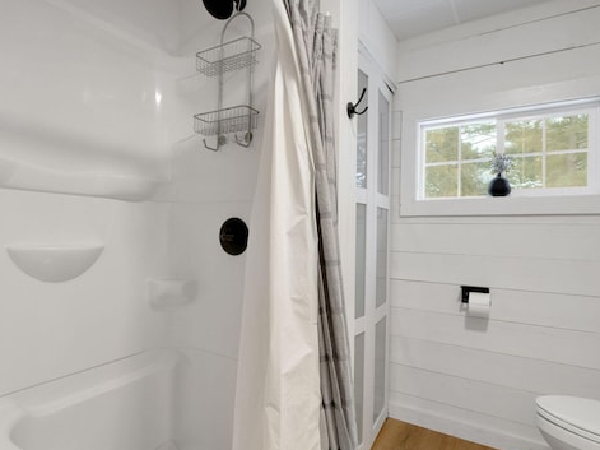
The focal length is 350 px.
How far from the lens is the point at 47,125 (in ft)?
4.04

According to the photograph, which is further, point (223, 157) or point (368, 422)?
point (368, 422)

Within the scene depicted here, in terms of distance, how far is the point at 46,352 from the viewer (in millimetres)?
1190

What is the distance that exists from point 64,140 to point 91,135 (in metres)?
0.11

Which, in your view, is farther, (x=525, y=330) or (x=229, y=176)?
(x=525, y=330)

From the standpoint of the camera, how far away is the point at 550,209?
1896 mm

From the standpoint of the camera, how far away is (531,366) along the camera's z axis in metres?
1.91

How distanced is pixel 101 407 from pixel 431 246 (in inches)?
74.0

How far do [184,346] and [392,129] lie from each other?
1.76m

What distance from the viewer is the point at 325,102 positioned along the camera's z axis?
1155mm

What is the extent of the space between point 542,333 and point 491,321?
22 centimetres

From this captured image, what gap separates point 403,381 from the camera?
219 centimetres

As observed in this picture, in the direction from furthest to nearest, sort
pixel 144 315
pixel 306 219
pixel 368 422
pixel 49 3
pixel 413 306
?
pixel 413 306
pixel 368 422
pixel 144 315
pixel 49 3
pixel 306 219

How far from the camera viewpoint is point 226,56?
1549mm

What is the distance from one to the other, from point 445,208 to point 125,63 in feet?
5.96

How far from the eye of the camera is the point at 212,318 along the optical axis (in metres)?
1.52

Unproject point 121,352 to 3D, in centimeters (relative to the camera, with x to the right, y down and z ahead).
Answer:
(-79, 56, 144)

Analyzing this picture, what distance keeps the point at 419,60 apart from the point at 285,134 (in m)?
1.55

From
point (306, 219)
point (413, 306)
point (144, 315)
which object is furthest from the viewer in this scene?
point (413, 306)

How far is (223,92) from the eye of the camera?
154cm

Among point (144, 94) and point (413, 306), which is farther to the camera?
point (413, 306)

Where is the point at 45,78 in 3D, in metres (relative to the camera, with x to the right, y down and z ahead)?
(-0.94, -0.54, 1.24)

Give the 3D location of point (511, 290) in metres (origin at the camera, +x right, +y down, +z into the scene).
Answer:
(1.11, 0.35, 1.97)
